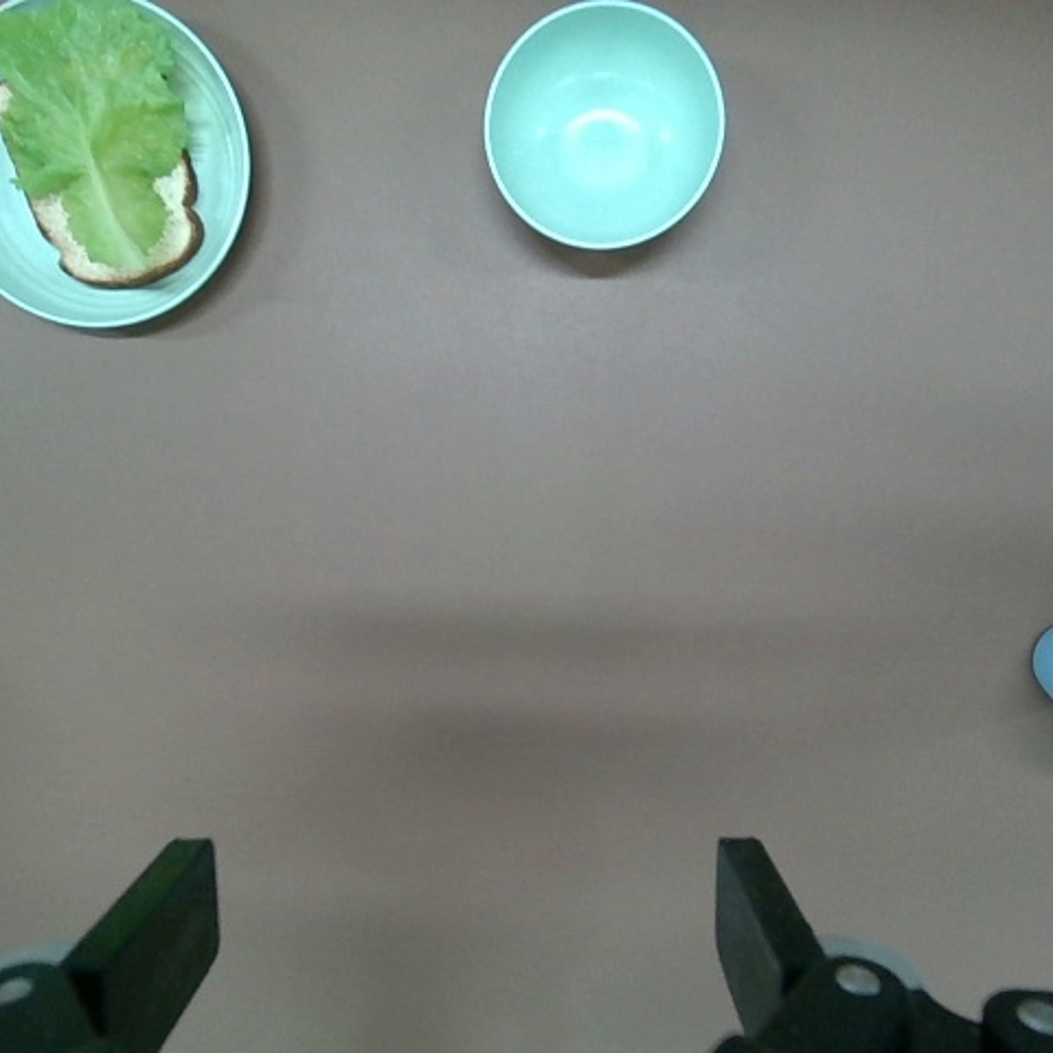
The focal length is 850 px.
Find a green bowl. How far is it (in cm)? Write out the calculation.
Location: (606, 104)
Edge pixels: (485, 125), (725, 125)
Apparent size = 725 - 485 = 240 px
Actual size ≈ 13.7 cm
Depth = focal length × actual size / apparent size = 850 × 13.7 / 240 = 48.5 cm
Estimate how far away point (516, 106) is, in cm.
50.2
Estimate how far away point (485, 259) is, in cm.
54.0
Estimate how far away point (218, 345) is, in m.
0.55
